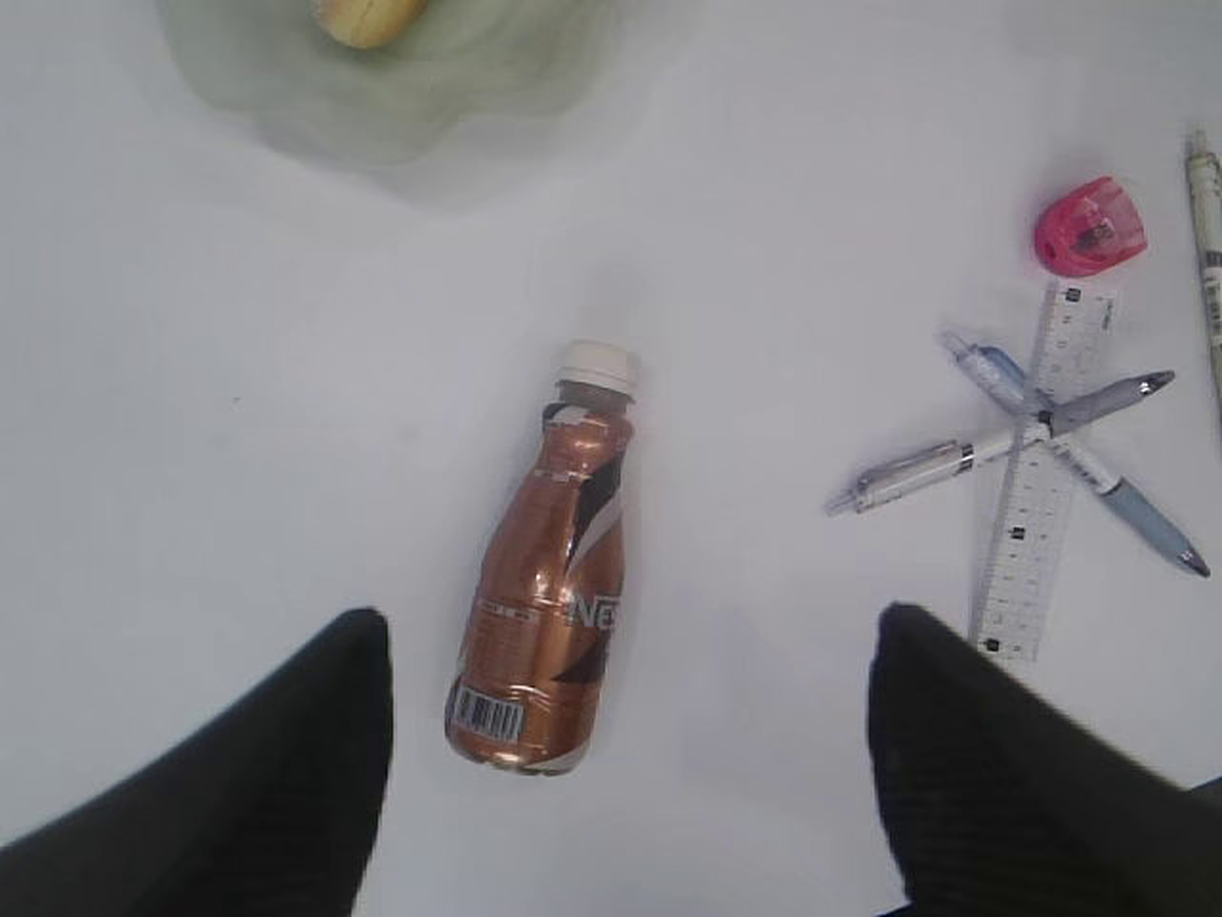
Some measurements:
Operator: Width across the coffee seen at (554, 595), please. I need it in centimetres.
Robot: Close to 5.4 centimetres.
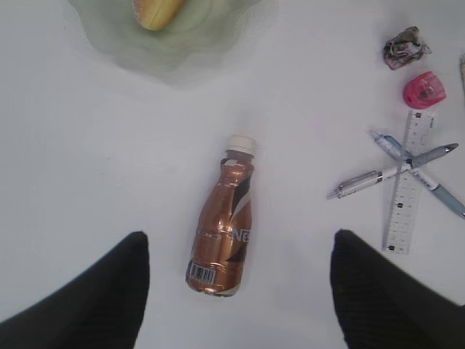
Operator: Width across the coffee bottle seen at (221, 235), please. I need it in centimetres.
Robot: Close to 5.4 centimetres.
